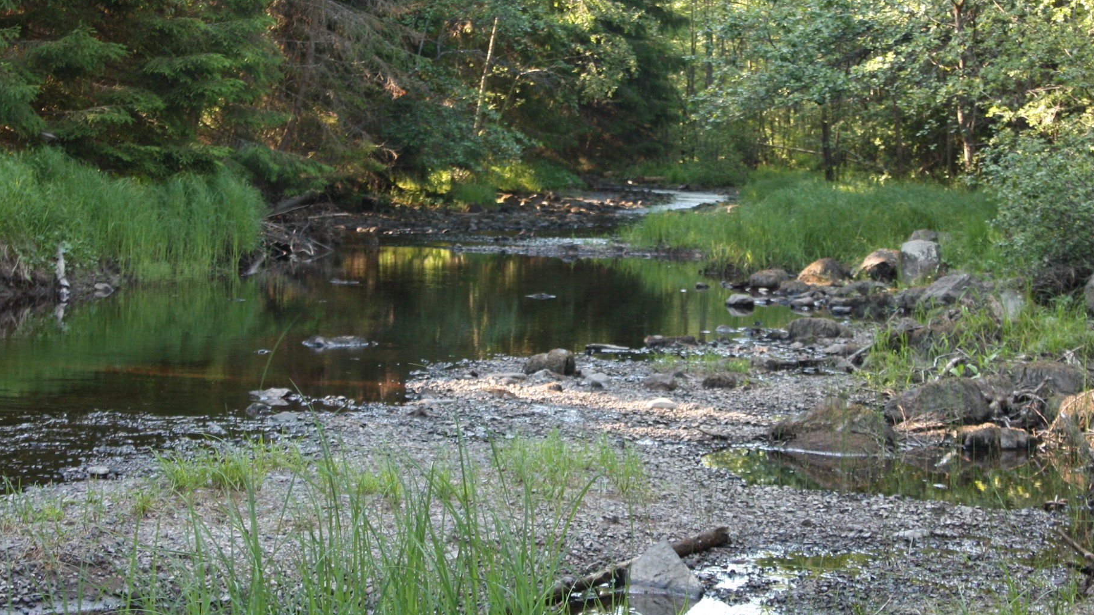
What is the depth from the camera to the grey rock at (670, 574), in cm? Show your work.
Edge pixels: (627, 586), (703, 586)
Physical size across the line of sight ≈ 34.0 cm
Size in pixels = 703 − 627 = 76 px
Focal length ≈ 1290 px
Distance from the camera = focal length × physical size / size in pixels = 1290 × 34.0 / 76 = 577.1 cm
